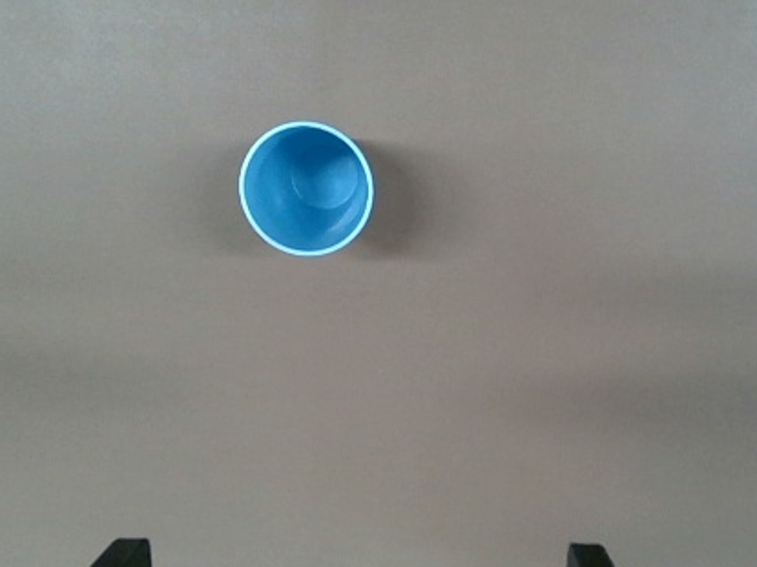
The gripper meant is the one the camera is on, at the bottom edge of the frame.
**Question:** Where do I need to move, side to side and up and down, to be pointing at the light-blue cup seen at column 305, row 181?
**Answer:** left 6 cm and up 11 cm

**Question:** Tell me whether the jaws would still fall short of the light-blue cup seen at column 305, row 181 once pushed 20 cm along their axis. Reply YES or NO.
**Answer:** YES

